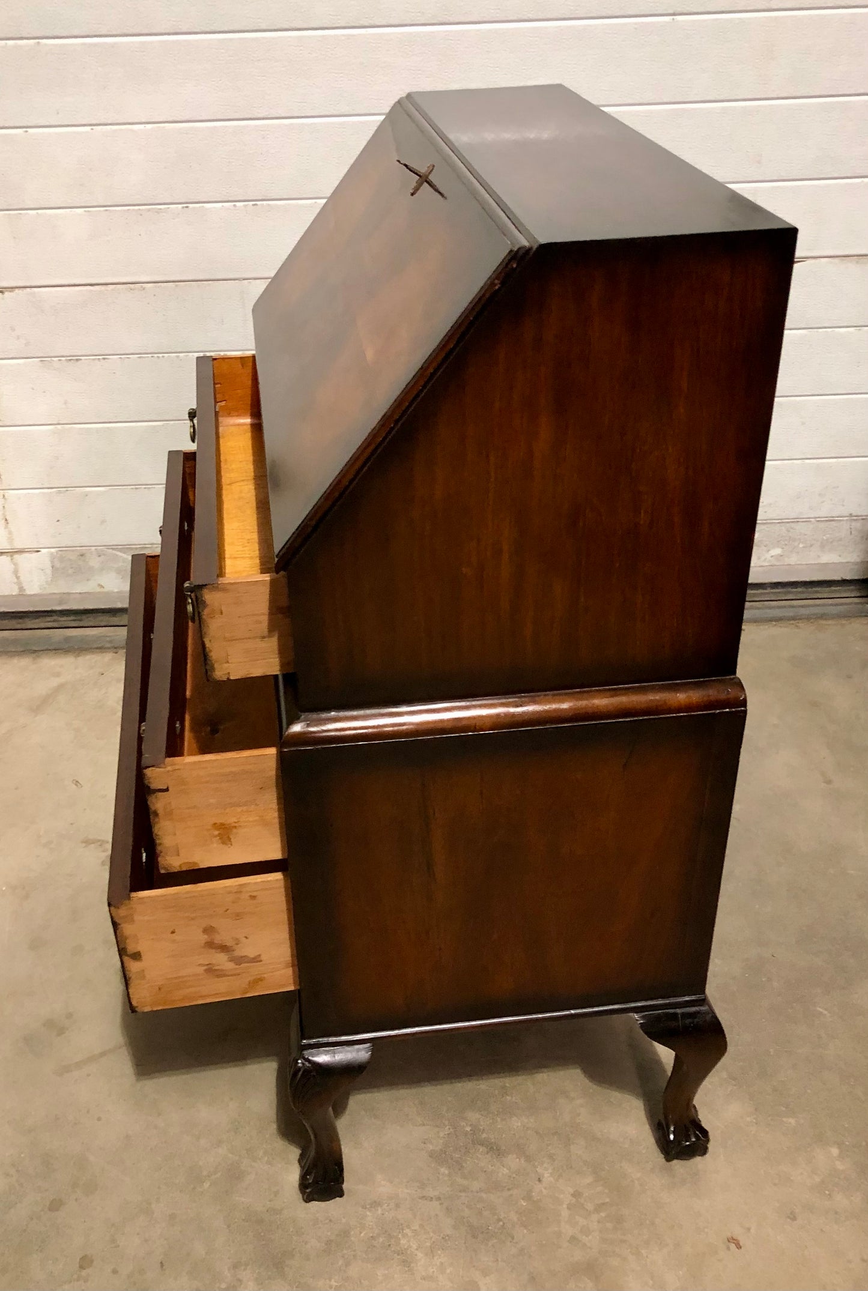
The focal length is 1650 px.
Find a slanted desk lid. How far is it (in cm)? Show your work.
Pixel: (370, 310)
Opposite edges: (277, 558), (443, 143)
Apparent size = sqrt((443 - 277)^2 + (558 - 143)^2) = 447 px
Physical size ≈ 39.5 cm
Distance = focal length * physical size / apparent size = 1650 * 39.5 / 447 = 145.8 cm
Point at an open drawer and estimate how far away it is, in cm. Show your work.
Pixel: (190, 905)
Opposite edges: (136, 556), (217, 998)
Apparent size = sqrt((217 - 136)^2 + (998 - 556)^2) = 449 px
Physical size ≈ 42.7 cm
Distance = focal length * physical size / apparent size = 1650 * 42.7 / 449 = 156.9 cm
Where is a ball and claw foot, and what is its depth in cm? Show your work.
Pixel: (686, 1073)
Opposite edges: (681, 1159), (689, 1007)
Apparent size = sqrt((689 - 681)^2 + (1159 - 1007)^2) = 152 px
Physical size ≈ 15.5 cm
Distance = focal length * physical size / apparent size = 1650 * 15.5 / 152 = 168.3 cm
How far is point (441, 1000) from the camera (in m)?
1.611
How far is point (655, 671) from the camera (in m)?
1.461
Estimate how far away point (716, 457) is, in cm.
136.6
